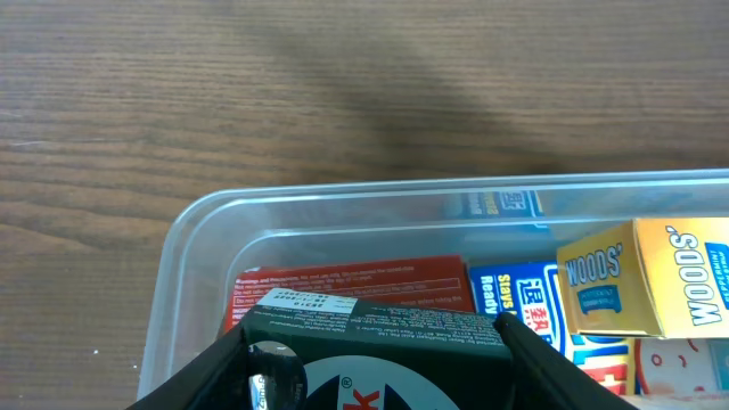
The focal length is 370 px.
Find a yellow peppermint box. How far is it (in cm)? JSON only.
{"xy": [644, 272], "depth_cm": 12.5}
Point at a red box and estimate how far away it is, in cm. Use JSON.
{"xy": [424, 283], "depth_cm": 13.0}
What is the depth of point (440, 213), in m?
0.13
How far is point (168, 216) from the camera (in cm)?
21.6
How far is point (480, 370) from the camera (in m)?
0.07
